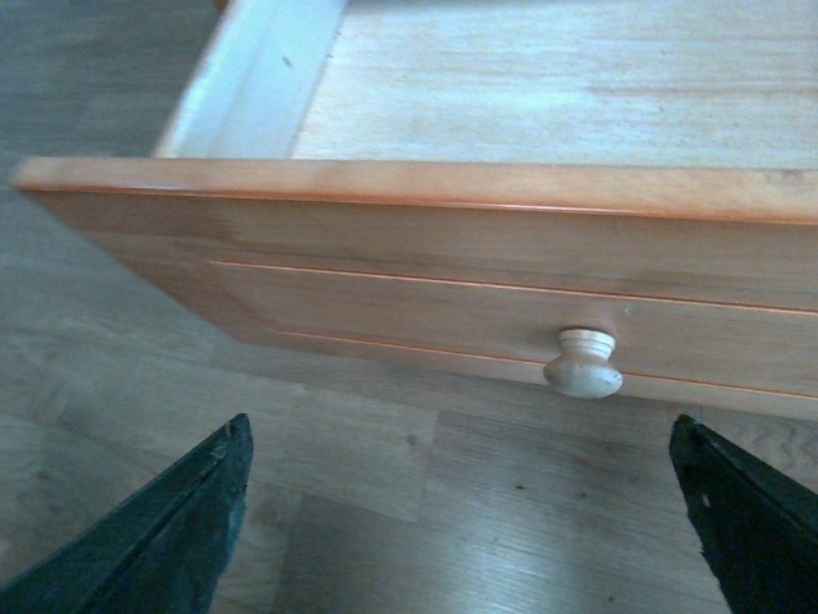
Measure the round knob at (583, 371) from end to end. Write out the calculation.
True span ≈ 2.3 cm
Endpoints: (583, 328), (583, 398)
Apparent span = 398 - 328 = 70 px
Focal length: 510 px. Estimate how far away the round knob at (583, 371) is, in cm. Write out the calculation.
Depth = focal length * true span / apparent span = 510 * 2.3 / 70 = 16.8 cm
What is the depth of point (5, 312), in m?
0.719
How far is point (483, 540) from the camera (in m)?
0.459
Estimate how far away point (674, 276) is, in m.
0.129
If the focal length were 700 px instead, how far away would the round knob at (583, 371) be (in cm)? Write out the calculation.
Depth = focal length * true span / apparent span = 700 * 2.3 / 70 = 23.0 cm
